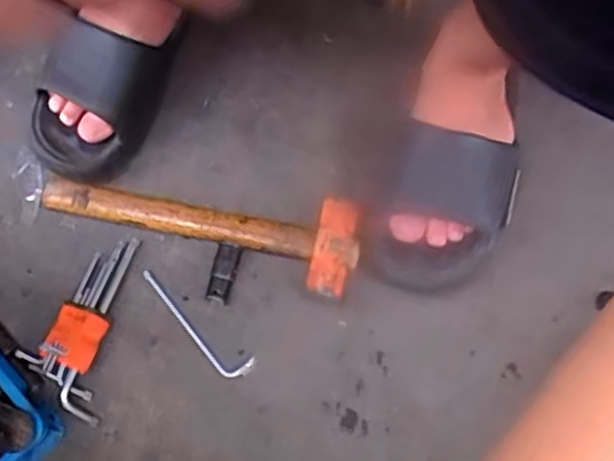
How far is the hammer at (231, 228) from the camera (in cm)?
69.0
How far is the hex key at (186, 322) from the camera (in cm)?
66.8
